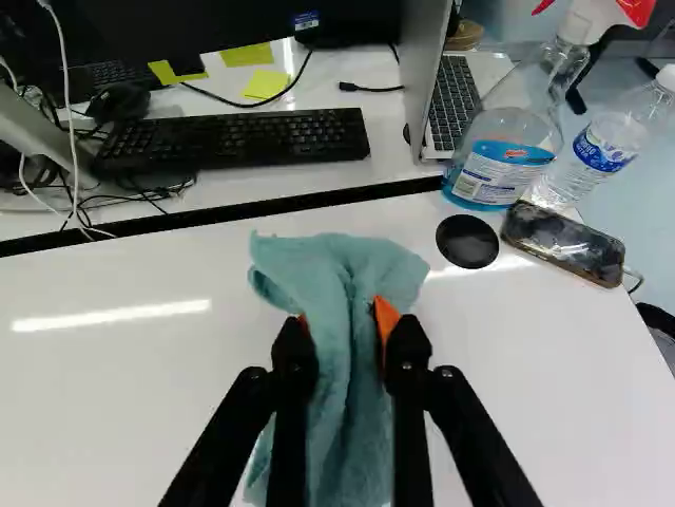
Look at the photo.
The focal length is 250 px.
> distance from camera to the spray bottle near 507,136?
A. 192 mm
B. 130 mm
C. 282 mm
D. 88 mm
C
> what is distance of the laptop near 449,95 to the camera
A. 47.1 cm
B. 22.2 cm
A
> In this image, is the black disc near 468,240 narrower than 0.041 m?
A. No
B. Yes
A
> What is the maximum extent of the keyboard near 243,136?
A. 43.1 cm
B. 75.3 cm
A
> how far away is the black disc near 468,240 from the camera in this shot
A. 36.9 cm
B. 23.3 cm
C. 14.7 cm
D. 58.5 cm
A
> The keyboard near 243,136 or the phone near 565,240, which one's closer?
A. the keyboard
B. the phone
B
